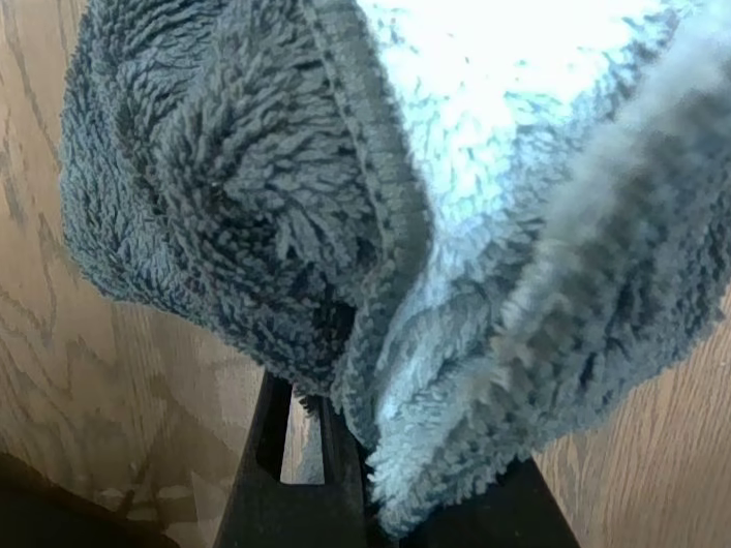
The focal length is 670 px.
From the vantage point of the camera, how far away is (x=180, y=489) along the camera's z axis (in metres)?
0.545

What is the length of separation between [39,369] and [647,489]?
0.519m

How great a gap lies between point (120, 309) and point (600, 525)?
44.9 centimetres

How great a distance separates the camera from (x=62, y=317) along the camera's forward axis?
1.576ft

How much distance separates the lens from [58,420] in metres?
0.512

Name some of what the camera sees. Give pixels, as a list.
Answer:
- cloth (369, 184)

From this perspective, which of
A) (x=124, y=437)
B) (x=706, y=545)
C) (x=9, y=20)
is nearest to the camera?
(x=9, y=20)

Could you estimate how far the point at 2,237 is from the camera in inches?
17.89

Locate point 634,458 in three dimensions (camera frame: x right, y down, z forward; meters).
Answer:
(0.224, 0.155, 0.574)

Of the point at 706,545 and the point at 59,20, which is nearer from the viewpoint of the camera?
the point at 59,20

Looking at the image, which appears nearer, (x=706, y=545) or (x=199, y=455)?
(x=199, y=455)

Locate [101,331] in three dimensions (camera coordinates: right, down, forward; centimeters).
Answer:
(-20.3, 4.3, 48.7)

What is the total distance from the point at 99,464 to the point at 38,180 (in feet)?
0.791

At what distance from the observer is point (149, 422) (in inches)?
20.44

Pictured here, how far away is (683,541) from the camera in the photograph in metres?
0.598

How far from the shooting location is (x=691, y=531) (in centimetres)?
59.6

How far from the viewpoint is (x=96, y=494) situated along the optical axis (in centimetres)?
54.0

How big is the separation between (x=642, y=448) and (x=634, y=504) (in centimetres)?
5.8
